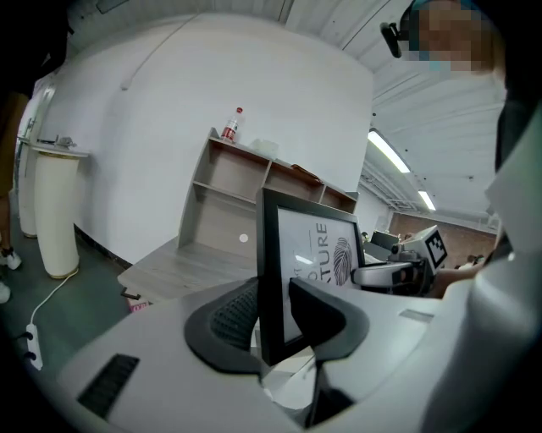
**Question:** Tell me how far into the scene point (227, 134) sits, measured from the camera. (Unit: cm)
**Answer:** Approximately 55.2 cm.

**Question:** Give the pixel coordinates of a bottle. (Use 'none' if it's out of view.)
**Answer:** (229, 125)

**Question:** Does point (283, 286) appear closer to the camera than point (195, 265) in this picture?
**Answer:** Yes.

